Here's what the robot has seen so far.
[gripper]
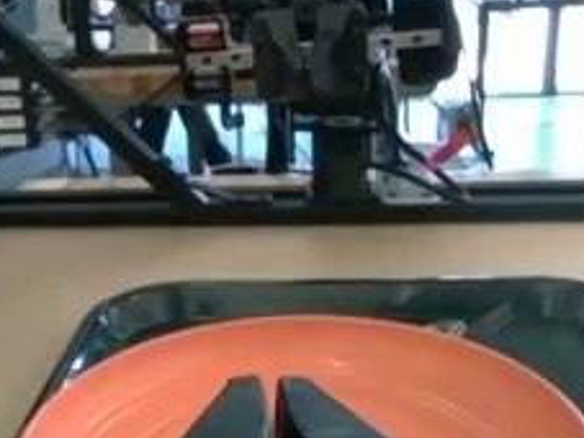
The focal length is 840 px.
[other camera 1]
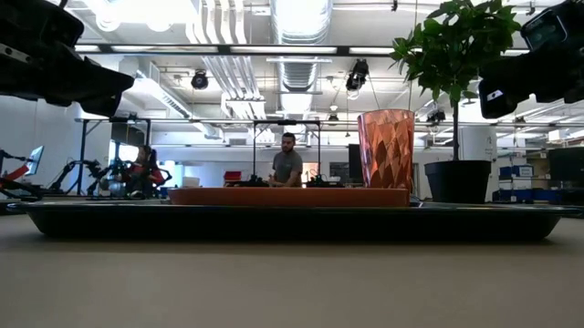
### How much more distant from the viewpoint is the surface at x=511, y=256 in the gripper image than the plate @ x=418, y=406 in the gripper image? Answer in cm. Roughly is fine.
About 26 cm further away.

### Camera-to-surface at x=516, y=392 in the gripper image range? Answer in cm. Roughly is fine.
41 cm from the camera.

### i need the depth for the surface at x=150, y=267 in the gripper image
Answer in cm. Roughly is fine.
About 69 cm.

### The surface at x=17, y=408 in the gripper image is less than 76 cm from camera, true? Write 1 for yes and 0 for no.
1

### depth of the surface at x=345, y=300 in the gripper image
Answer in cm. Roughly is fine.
Maybe 58 cm.

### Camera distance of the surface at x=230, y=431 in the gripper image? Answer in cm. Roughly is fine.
9 cm from the camera.

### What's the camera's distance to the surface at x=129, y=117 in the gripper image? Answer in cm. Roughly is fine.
Roughly 171 cm.

